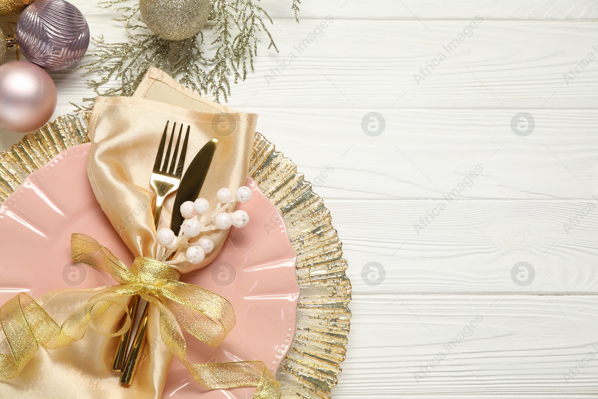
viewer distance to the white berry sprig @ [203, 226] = 41.6 cm
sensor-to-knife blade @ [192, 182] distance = 44.1 cm
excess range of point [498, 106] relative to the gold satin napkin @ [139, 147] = 11.2 cm
